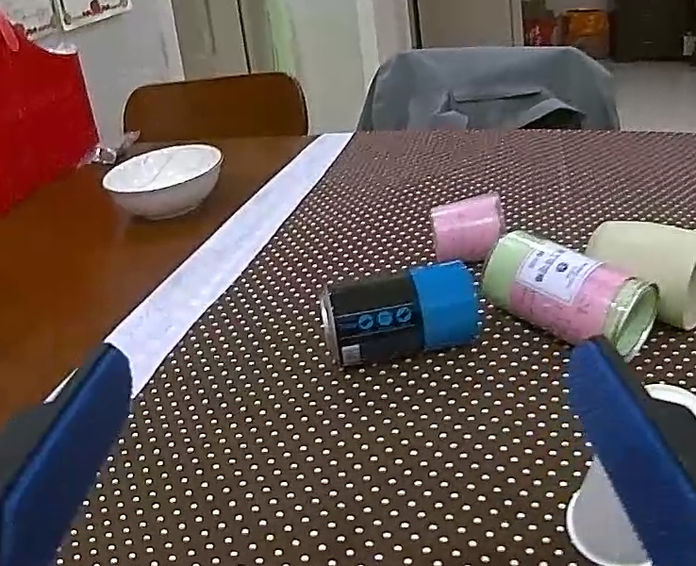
Does this frame include the cup? (Y/N) Y
